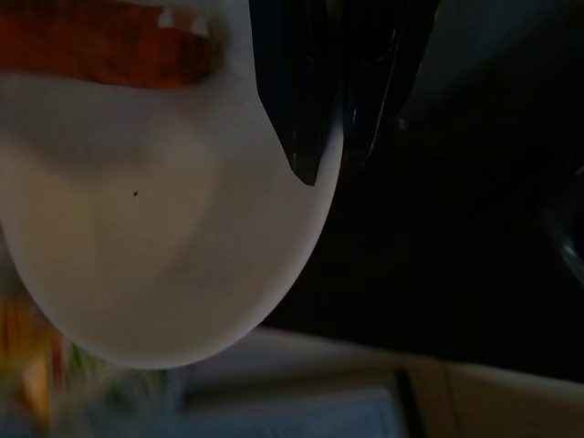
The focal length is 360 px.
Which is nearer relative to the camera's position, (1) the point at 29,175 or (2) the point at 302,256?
(2) the point at 302,256

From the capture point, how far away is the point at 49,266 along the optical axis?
0.436 feet

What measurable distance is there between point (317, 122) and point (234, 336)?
0.193 feet

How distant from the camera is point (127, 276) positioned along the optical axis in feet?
0.450

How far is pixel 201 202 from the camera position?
0.140 m

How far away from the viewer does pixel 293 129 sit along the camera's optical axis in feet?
0.248

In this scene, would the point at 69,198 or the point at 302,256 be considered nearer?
the point at 302,256

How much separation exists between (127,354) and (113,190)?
72 mm

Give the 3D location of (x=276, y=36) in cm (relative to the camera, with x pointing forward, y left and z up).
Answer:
(6.1, 0.3, 3.2)

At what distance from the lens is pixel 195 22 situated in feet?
0.434

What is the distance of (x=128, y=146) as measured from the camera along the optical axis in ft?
0.492

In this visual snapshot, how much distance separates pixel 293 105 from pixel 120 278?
102mm

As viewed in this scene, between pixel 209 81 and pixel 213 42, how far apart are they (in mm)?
14

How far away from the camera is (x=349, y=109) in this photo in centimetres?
7.2

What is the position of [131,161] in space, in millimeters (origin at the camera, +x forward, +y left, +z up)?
(150, 67, 27)

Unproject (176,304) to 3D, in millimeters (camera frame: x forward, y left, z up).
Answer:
(125, 40, -27)

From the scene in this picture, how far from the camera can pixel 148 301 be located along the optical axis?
0.422ft

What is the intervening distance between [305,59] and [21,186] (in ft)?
0.437

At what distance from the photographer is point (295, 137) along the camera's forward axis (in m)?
0.078

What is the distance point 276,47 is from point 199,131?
0.284 ft
